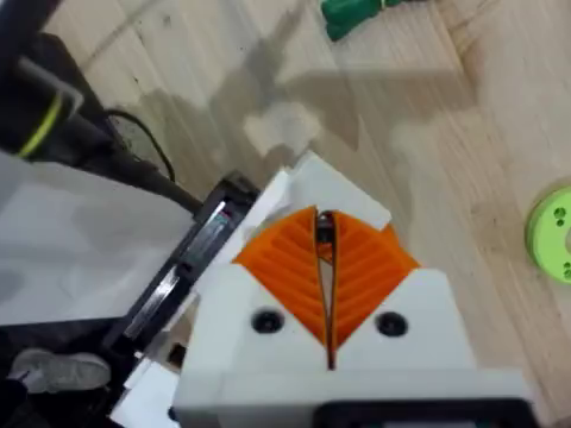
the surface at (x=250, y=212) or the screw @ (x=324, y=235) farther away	the surface at (x=250, y=212)
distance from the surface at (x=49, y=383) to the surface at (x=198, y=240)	152 centimeters
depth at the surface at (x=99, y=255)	17 centimeters
